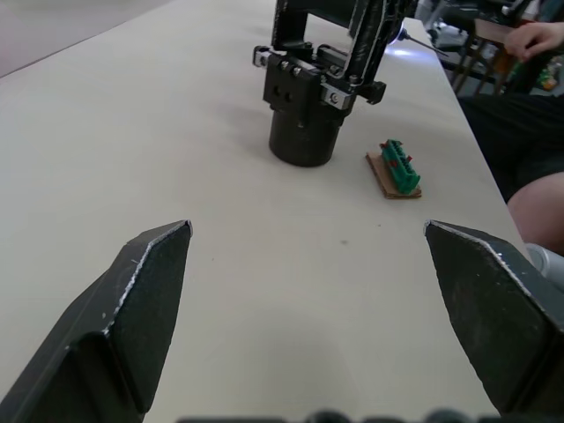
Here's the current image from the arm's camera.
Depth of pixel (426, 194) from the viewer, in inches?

9.6 inches or so.

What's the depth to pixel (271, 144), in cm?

Looks like 24.7 centimeters.

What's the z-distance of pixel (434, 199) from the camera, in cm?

It's roughly 24.1 centimeters from the lens.

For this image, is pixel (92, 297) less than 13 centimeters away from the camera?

Yes.

